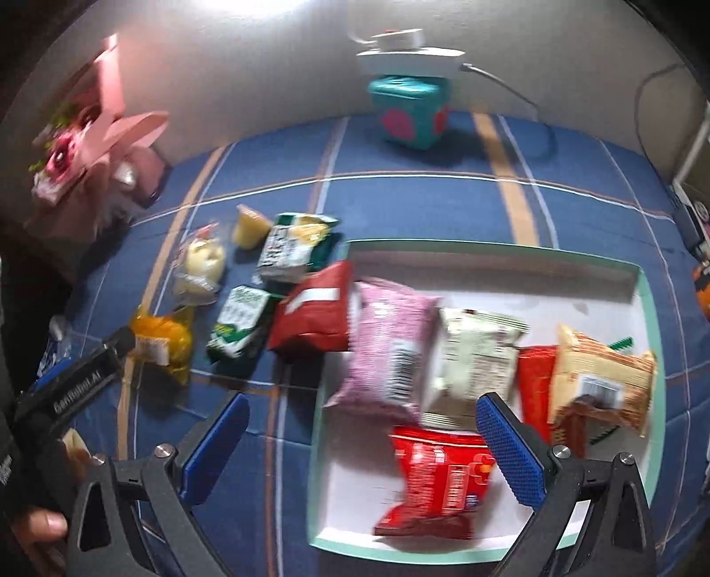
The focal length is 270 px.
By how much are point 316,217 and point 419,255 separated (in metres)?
0.10

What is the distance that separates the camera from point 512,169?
250 mm

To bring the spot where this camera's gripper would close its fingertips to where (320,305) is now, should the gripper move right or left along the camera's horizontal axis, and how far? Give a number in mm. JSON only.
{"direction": "left", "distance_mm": 25}

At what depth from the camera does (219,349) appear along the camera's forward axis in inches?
8.06

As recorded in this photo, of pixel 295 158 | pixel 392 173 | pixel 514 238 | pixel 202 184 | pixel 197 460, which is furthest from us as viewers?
pixel 202 184

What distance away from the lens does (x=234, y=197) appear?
310mm

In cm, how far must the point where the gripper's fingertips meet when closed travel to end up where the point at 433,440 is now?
6.2

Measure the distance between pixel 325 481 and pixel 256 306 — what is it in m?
0.15

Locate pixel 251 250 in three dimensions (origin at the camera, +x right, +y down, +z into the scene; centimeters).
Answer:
(-11.4, -6.4, 26.8)

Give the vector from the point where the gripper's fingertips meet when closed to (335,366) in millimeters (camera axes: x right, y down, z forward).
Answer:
(-17, -1, 49)

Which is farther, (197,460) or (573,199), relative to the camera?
(573,199)

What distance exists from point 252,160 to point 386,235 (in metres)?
0.26

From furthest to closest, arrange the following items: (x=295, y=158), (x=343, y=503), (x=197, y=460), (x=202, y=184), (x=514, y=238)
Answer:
(x=202, y=184) > (x=295, y=158) > (x=514, y=238) > (x=343, y=503) > (x=197, y=460)

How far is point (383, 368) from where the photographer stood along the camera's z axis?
160 mm

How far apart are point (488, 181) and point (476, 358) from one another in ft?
0.65

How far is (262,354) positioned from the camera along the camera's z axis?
8.76 inches

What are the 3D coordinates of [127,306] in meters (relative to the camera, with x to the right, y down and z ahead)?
(-0.333, -0.009, 0.287)

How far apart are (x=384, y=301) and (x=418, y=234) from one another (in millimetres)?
93

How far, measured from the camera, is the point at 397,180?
26.6cm

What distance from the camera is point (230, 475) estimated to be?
18.7 cm

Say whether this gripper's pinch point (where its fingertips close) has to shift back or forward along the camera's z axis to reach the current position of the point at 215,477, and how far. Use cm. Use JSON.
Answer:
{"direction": "back", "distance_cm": 5.8}

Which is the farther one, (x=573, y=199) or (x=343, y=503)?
(x=573, y=199)

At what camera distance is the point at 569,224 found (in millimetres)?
213

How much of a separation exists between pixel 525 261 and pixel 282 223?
0.21 metres

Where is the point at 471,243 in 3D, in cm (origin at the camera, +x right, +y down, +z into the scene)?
(8.6, -5.2, 19.2)

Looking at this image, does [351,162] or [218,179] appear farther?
[218,179]

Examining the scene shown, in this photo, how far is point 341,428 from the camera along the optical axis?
0.616 ft
